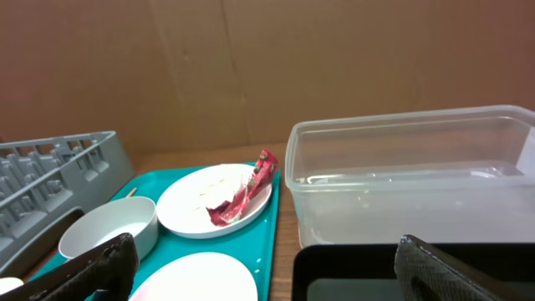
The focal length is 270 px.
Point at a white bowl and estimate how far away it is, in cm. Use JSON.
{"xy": [125, 216], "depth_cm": 41.6}
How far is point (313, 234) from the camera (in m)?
0.311
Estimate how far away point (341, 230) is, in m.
0.299
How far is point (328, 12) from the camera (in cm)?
51.0
